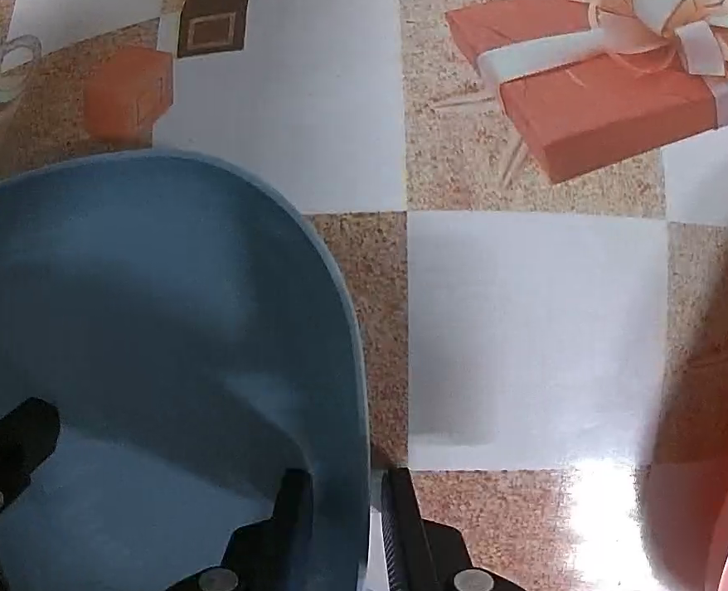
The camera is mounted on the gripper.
What's the distance from my viewpoint to the blue plate at (143,365)?
Roughly 12.9 centimeters
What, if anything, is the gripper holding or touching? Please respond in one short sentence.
The gripper's jaws are positioned on either side of the rim of a blue dish, though it is not clear whether they are touching it.
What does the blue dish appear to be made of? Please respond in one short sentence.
The blue dish appears to be made of plastic.
Distance of the table at (507,134) from the lens?
Roughly 11.8 centimeters
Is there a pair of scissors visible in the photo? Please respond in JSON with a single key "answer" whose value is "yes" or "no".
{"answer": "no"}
